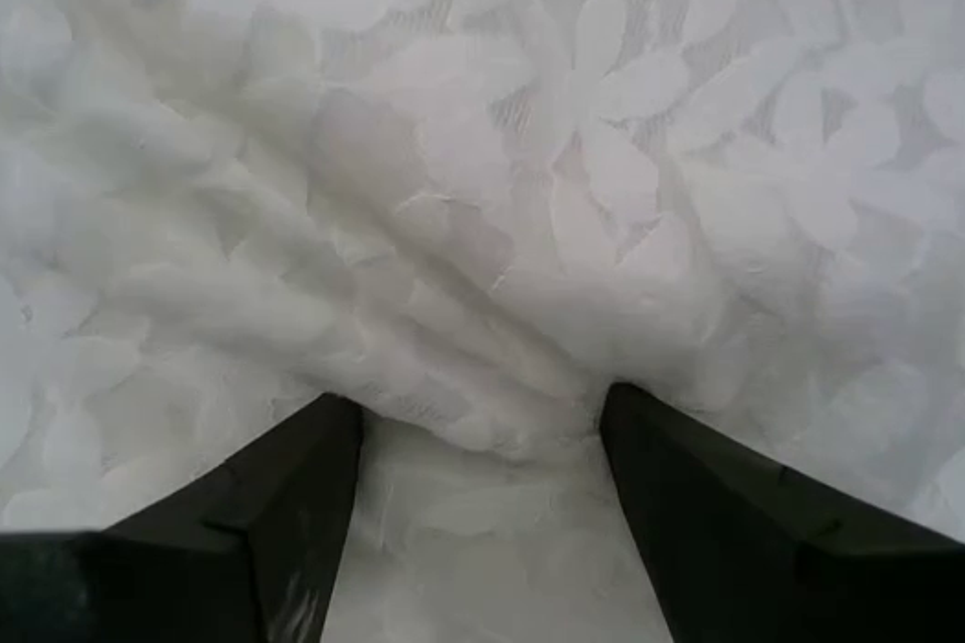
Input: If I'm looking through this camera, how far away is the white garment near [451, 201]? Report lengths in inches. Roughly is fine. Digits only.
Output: 4
